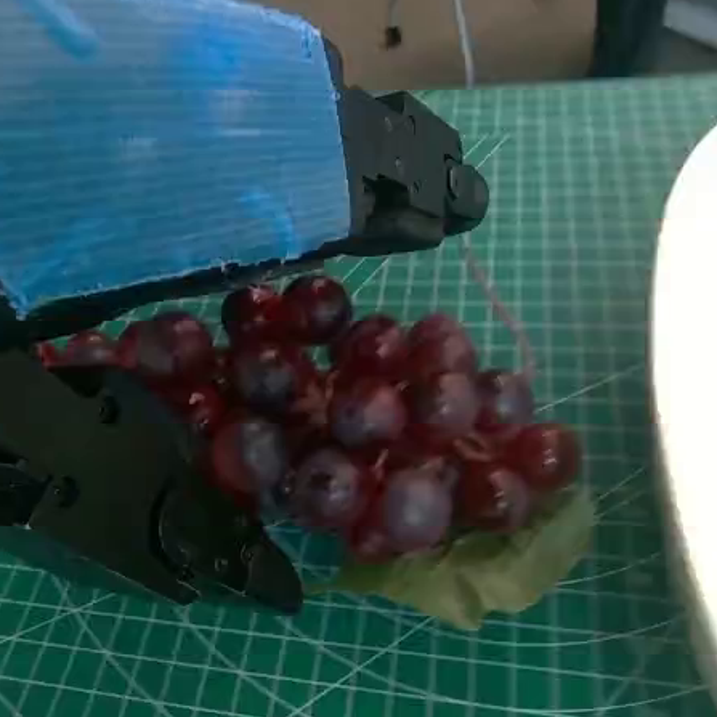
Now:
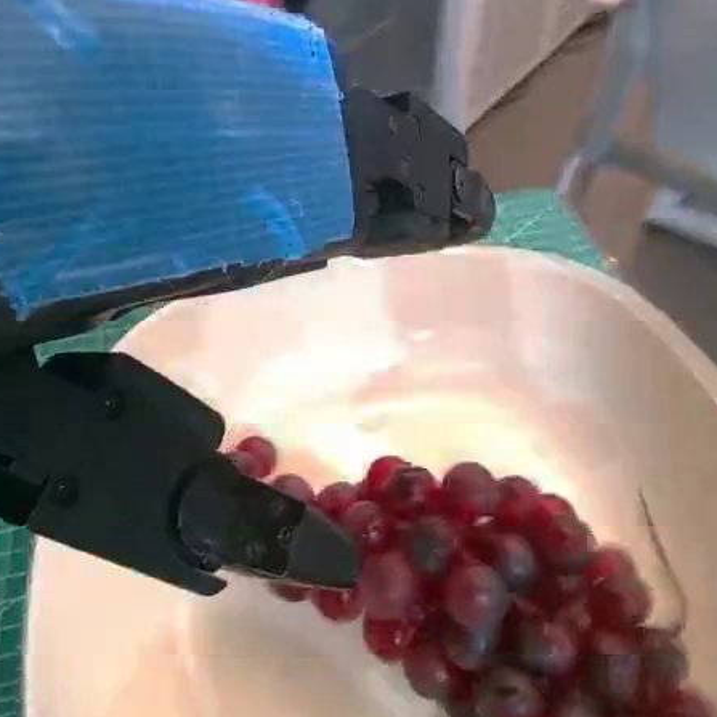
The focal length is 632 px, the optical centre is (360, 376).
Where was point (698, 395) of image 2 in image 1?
out of view
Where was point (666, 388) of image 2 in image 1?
out of view
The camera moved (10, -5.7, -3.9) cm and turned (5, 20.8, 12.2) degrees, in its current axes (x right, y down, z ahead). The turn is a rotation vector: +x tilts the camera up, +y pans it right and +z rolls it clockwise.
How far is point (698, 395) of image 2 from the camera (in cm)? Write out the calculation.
Match in image 1: out of view, so can't triangulate
Estimated depth ≈ 23.0 cm
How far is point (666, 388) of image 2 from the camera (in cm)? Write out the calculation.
Match in image 1: out of view, so can't triangulate
Estimated depth ≈ 24.2 cm
